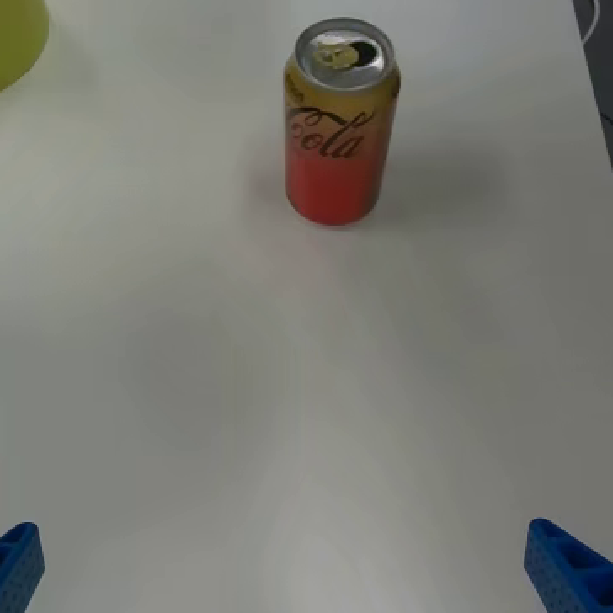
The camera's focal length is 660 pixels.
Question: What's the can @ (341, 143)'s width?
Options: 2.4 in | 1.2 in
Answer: 2.4 in

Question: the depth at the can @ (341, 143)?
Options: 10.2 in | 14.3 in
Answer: 14.3 in

